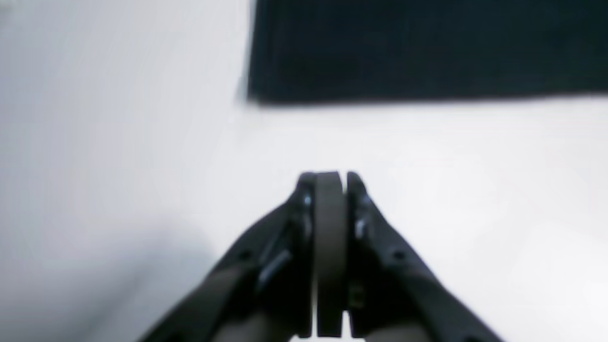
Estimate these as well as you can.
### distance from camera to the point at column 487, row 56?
205 mm

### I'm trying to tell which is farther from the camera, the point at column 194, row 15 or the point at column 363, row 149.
the point at column 194, row 15

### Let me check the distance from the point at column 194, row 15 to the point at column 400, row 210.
170 mm

